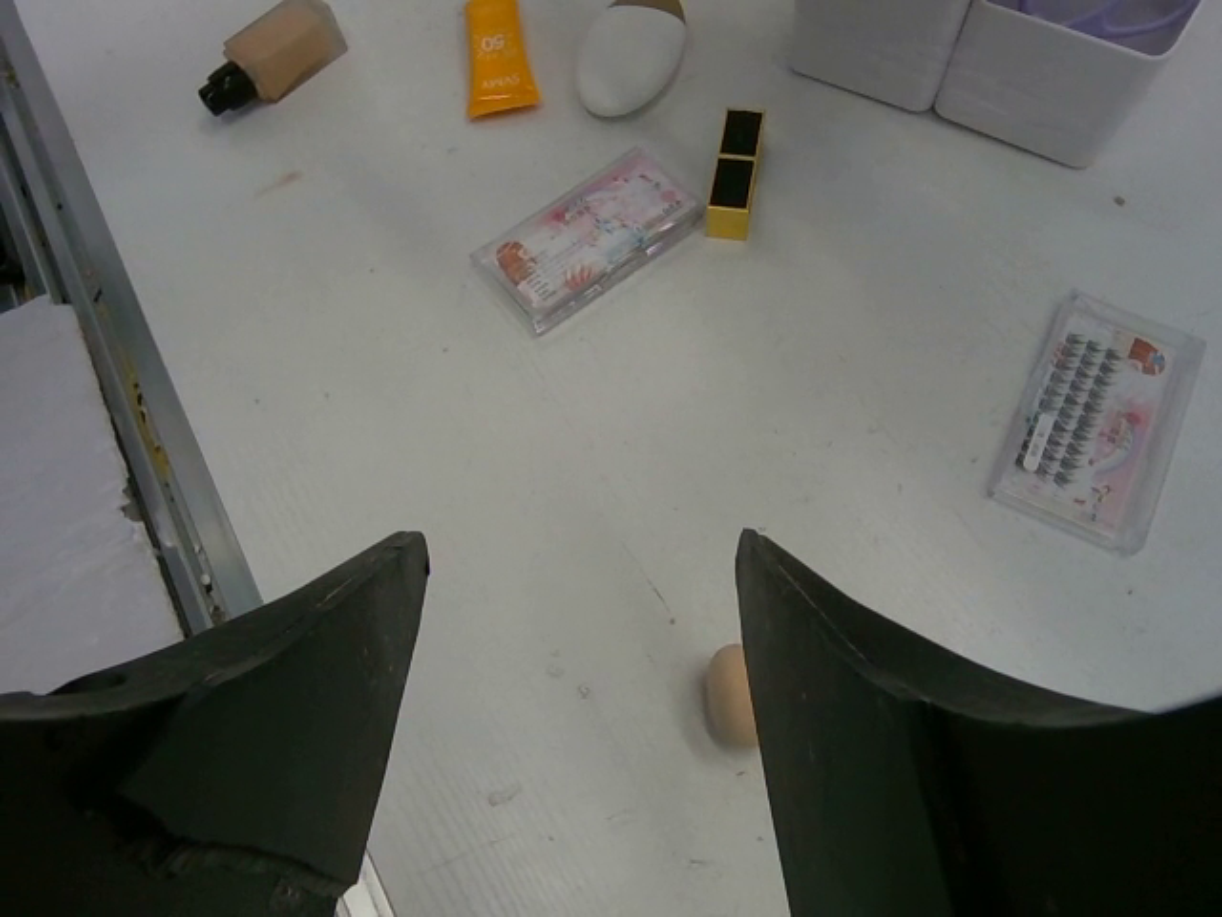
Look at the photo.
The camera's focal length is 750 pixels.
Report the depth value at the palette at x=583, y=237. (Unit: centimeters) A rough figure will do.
40

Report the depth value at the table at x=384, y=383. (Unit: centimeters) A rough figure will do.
39

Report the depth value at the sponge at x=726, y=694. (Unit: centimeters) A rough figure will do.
28

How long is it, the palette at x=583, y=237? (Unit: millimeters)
118

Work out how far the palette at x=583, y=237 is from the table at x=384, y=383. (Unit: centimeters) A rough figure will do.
13

